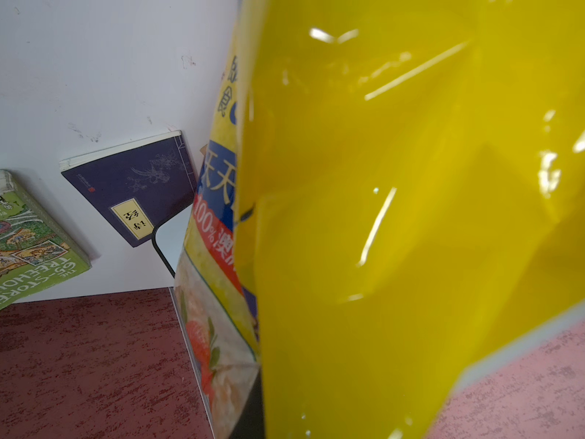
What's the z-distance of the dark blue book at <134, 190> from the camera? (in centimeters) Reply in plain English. The z-distance from the camera to the dark blue book at <134, 190> is 33.8 cm.
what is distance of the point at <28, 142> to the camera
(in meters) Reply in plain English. In camera coordinates, the point at <28, 142> has a depth of 0.243 m.
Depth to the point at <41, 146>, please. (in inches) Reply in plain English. Along the camera's viewing axis, the point at <41, 146> is 9.9 in out.
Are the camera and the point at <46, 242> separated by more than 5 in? Yes.
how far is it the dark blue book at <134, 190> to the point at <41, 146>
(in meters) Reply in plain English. The vector from the dark blue book at <134, 190> to the point at <41, 146> has a length of 0.100 m.
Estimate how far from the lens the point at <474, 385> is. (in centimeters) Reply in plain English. From where the picture was taken, the point at <474, 385> is about 38.9 cm away.
